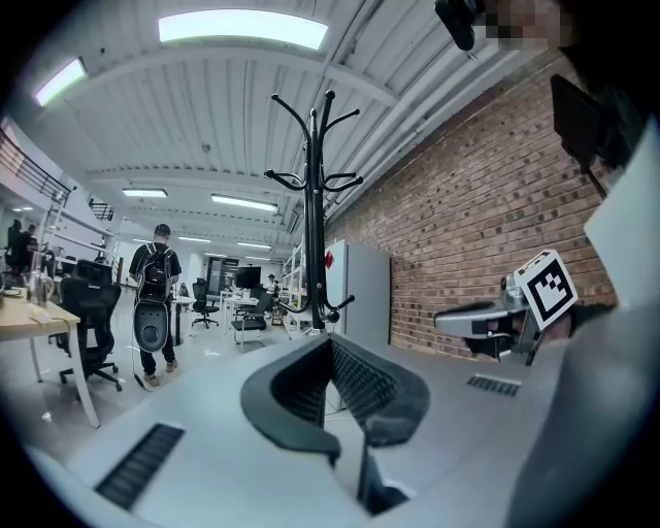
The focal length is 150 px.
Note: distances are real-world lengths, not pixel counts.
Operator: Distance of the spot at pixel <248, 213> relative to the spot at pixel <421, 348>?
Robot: 4.36 m
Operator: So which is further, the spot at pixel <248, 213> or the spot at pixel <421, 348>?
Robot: the spot at pixel <248, 213>
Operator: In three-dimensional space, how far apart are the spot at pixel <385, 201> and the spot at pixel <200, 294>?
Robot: 4.35 m
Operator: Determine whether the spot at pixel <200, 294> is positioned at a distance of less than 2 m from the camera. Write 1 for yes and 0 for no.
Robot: 0
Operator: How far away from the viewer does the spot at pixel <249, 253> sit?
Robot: 4.60 m
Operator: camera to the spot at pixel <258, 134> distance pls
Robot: 1.55 m
